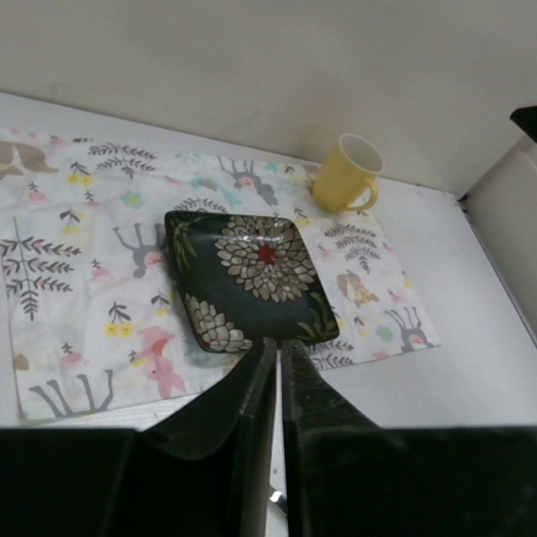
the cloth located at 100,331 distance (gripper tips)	36.7 cm
